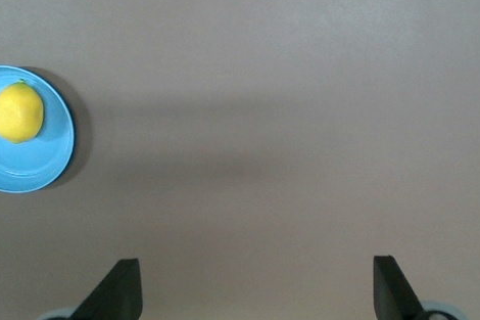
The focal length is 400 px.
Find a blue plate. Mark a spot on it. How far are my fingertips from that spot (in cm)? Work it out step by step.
Where the fingertips would meet: at (258, 262), depth ≈ 16.4 cm
Blue plate: at (12, 168), depth ≈ 61.9 cm
Forward = object depth − fingertip depth = 61.9 − 16.4 = 45.5 cm
Right of the fingertips ≈ -41.8 cm
Down from the fingertips ≈ 1.9 cm
Straight-line distance = √(forward² + right² + down²) = √(45.5² + (-41.8)² + 1.9²) = 61.8 cm
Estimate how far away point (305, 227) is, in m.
0.637
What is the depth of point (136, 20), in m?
0.585
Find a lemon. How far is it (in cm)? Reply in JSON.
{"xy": [17, 108], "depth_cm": 55.3}
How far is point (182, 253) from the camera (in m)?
0.649
